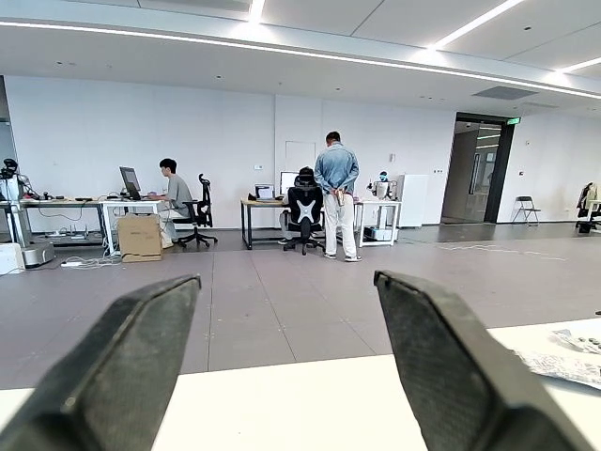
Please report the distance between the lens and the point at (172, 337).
7.9 cm
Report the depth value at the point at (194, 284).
9.5 cm
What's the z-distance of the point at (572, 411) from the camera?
30.8 cm
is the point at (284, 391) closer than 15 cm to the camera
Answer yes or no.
no
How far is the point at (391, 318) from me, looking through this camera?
8.8 cm
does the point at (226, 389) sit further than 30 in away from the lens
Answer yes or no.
no
